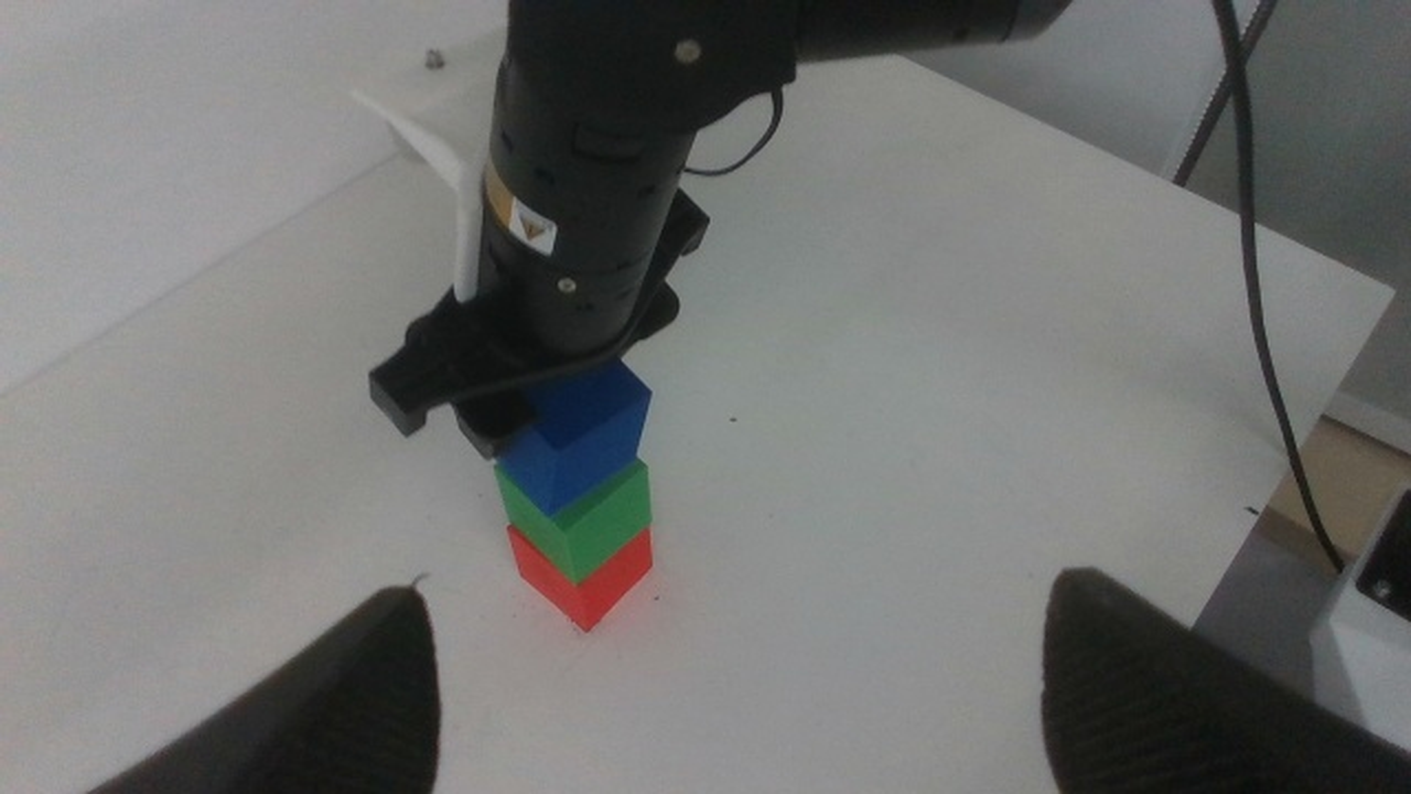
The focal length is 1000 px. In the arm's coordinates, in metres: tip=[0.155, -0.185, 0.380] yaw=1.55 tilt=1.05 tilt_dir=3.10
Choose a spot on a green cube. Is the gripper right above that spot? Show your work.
Green cube: pixel (585, 532)
Spot straight below the gripper: below the picture
Offset right in the picture: about -0.056 m
Offset up in the picture: about 0.180 m
Picture right, in the arm's axes = (cos(yaw), sin(yaw)) = (cos(1.55), sin(1.55)) = (0.021, 1.000)
Picture up, in the arm's axes = (-sin(yaw), cos(yaw)) = (-1.000, 0.021)
Move = offset right * picture right + offset up * picture up = -0.056 * (0.021, 1.000) + 0.180 * (-1.000, 0.021) = (-0.181, -0.052) m
New position = tip + move = (0.155, -0.185) + (-0.181, -0.052) = (-0.026, -0.237) m
Distance to move = sqrt((-0.181)^2 + (-0.052)^2) = 0.188 m
Lined up (within 0.02 m)? 0.188 >= 0.02, so no
